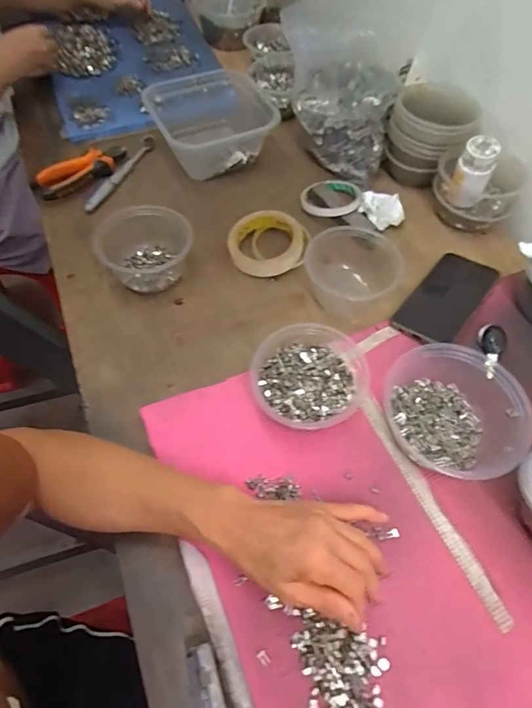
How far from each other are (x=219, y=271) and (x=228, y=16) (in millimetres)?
582

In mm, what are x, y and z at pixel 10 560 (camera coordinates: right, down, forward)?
(-498, 403, 862)

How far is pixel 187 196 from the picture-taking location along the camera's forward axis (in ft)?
2.19

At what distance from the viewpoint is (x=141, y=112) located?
71.5 cm

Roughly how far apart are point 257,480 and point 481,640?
23.0 cm

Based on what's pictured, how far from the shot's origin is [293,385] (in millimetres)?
438

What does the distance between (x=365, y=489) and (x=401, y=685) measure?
153 mm

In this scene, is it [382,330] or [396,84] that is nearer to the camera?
[382,330]

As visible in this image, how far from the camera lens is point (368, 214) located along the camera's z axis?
2.050 ft

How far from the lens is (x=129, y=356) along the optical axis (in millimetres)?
522

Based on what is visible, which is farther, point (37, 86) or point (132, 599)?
point (37, 86)

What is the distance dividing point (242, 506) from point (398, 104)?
0.59m

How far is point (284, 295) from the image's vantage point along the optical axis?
1.886 ft

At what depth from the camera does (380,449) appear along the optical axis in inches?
17.74

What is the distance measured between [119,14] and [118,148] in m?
0.42

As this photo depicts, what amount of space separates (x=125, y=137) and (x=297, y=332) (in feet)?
1.56

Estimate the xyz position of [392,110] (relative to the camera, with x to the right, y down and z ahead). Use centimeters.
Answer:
(18.2, -35.1, 63.9)

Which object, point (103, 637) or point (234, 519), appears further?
point (103, 637)

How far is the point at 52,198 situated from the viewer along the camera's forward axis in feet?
2.07

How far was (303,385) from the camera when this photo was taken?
0.44 metres

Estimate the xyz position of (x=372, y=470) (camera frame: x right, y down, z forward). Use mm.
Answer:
(106, 115, 439)

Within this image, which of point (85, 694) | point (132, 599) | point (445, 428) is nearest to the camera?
point (132, 599)

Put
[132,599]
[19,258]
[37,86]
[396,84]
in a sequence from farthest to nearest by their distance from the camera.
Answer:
[19,258]
[37,86]
[396,84]
[132,599]
